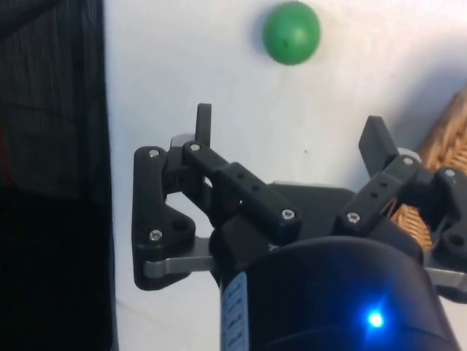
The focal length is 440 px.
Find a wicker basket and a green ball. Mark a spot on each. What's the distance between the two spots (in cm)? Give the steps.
Wicker basket: at (445, 146), depth ≈ 32.4 cm
Green ball: at (290, 31), depth ≈ 31.0 cm
Gap across the image ≈ 13.8 cm
Depth gap = 32.4 - 31.0 = 1.4 cm
Total distance = √(gap across the image² + depth gap²) = √(13.8² + 1.4²) = 13.9 cm
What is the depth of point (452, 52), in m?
0.350
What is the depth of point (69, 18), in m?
1.127
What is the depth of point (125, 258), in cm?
51.2
